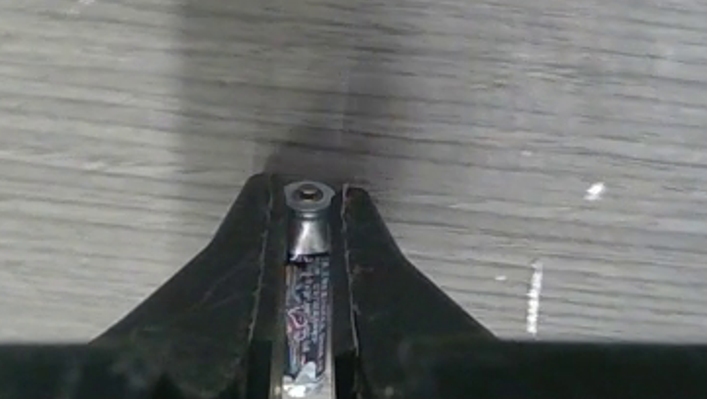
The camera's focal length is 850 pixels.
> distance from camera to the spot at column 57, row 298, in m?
0.166
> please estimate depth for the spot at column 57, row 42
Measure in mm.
139
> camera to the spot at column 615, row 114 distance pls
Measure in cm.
14.5
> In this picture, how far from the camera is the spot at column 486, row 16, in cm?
13.6
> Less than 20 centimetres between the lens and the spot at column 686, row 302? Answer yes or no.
Yes
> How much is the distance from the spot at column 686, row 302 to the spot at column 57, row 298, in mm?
121
